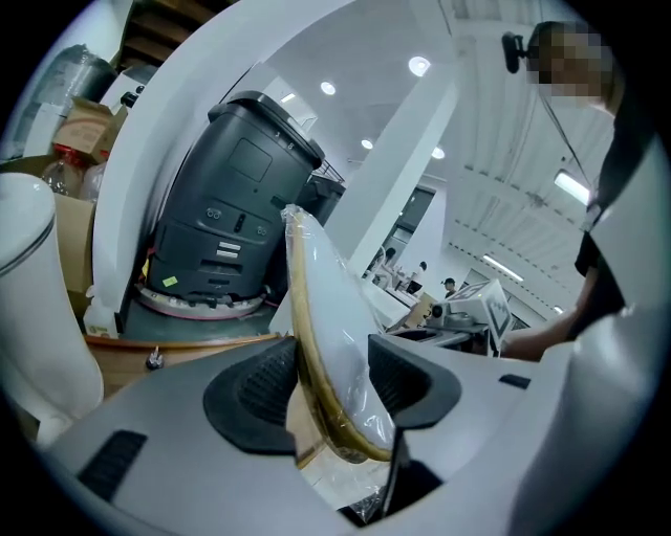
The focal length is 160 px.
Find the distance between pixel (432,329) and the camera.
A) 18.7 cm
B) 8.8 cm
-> A
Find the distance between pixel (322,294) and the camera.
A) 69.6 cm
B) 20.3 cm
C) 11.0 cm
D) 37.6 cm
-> C
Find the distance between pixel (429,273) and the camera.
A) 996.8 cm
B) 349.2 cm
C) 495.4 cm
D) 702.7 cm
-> C
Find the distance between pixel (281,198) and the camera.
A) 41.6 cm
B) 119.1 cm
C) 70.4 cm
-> C
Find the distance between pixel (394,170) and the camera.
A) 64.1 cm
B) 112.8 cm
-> A
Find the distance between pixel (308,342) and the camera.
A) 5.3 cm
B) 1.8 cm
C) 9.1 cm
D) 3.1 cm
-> C
